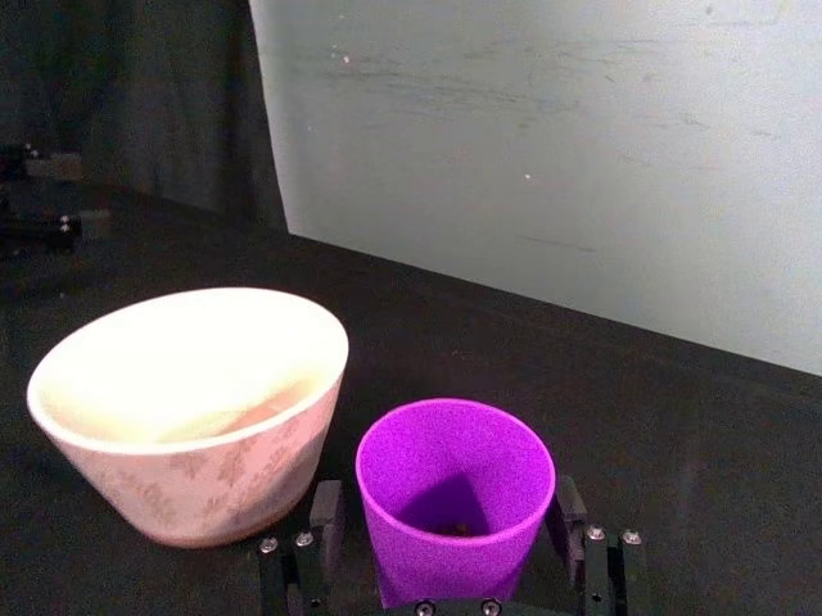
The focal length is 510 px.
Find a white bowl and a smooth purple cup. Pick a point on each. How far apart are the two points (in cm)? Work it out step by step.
White bowl: pixel (189, 401), depth ≈ 28.9 cm
Smooth purple cup: pixel (446, 465), depth ≈ 16.2 cm
Gap across the image ≈ 13.8 cm
Depth gap = 28.9 - 16.2 = 12.7 cm
Total distance = sqrt(gap across the image^2 + depth gap^2) = sqrt(13.8^2 + 12.7^2) = 18.8 cm
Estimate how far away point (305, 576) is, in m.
0.12
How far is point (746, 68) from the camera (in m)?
0.55
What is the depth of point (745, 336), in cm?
65.4
